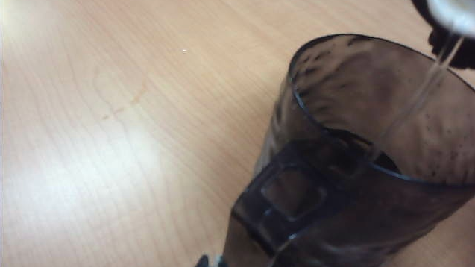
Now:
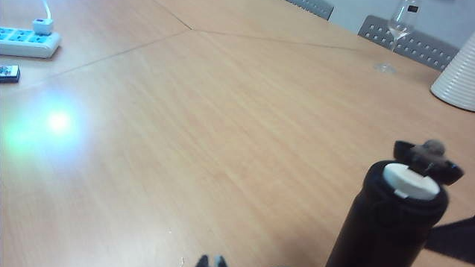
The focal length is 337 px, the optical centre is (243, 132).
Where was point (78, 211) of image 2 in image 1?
out of view
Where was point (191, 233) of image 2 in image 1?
[156, 52]
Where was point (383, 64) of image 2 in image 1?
out of view
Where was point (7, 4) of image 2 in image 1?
out of view
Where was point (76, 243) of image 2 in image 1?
out of view
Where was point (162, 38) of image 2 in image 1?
out of view
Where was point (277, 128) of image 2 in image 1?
out of view
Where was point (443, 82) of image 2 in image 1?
out of view
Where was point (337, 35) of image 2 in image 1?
out of view
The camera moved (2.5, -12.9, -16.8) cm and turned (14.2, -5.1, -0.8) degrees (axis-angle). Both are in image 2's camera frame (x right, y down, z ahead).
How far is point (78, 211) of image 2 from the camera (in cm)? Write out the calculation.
Match in image 1: out of view, so can't triangulate
Estimated depth ≈ 45.3 cm
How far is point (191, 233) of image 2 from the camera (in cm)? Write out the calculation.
Match in image 1: (156, 52)
Lens distortion: small
With the camera's turn undone = (156, 52) rotated by (-14.2, 5.1, 0.8) degrees = (190, 137)
Disparity in y = 137 - 233 = -96 px
Pixels from centre = 137 - 132 = 5 px
Depth = (focal length × move down - pixels from centre × move ahead) / disparity = (337 × (-12.9) - 5 × (-16.8)) / (-96) = (-4347.3 - (-84)) / (-96) = -4263.3 / (-96) = 44.4 cm
